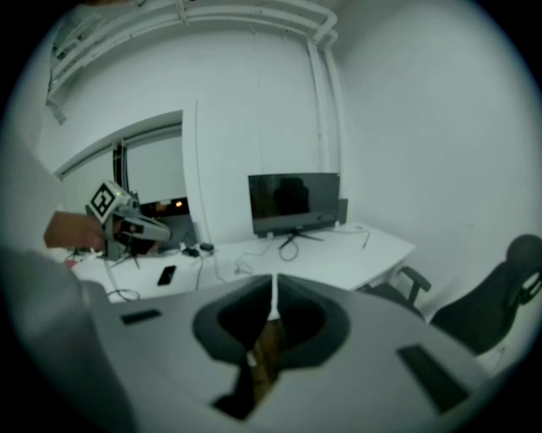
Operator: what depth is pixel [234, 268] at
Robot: Roughly 24.6 inches.
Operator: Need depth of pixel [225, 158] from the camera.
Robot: Roughly 33.5 inches.
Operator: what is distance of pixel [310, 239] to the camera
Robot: Roughly 35.1 inches.
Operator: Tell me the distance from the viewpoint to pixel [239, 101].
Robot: Roughly 30.4 inches.
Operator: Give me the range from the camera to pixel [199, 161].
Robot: Roughly 31.5 inches.
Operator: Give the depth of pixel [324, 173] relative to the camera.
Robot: Roughly 30.7 inches.
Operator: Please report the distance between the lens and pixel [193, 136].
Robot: Roughly 28.7 inches.
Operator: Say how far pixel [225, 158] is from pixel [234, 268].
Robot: Roughly 29.2 inches.
